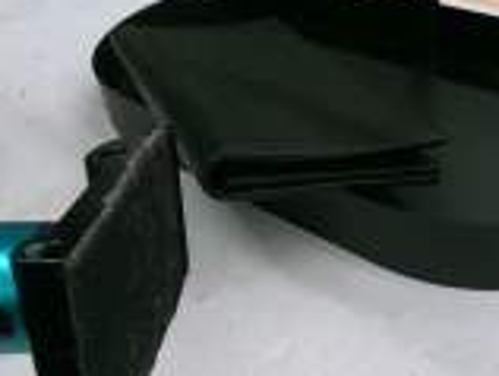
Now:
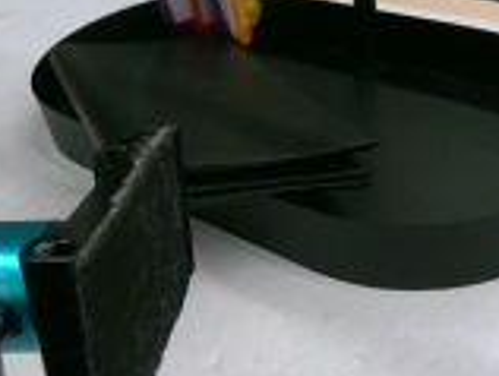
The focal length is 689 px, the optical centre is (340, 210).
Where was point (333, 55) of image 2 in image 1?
[390, 47]
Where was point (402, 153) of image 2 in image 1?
[464, 150]
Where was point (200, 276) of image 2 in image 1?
[264, 266]
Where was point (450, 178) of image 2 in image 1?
out of view
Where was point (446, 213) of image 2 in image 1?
out of view
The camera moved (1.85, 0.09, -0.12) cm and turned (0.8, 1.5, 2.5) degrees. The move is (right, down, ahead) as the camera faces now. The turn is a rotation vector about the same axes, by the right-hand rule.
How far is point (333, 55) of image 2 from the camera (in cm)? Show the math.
Same point in image 1: (390, 47)
Lens distortion: small
With the camera's turn undone = (390, 47) rotated by (-0.8, -1.5, -2.5) degrees = (365, 56)
Parallax in x = 365 - 333 = 32 px
Pixels from centre = 365 - 340 = 25 px
Depth = (focal length * move right - pixels from centre * move ahead) / parallax = (689 * 1.85 - 25 * (-0.12)) / 32 = (1274.65 - (-3)) / 32 = 1277.65 / 32 = 39.9 cm
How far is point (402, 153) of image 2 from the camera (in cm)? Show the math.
Same point in image 1: (464, 150)
Lens distortion: small
With the camera's turn undone = (464, 150) rotated by (-0.8, -1.5, -2.5) degrees = (443, 155)
Parallax in x = 443 - 402 = 41 px
Pixels from centre = 443 - 340 = 103 px
Depth = (focal length * move right - pixels from centre * move ahead) / parallax = (689 * 1.85 - 103 * (-0.12)) / 41 = (1274.65 - (-12.36)) / 41 = 1287.01 / 41 = 31.4 cm
